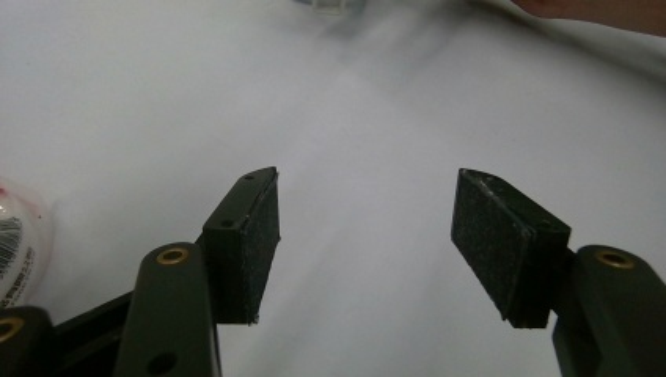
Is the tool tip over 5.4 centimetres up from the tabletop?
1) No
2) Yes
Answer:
2
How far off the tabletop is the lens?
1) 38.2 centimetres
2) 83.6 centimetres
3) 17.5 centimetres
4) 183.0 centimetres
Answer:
3
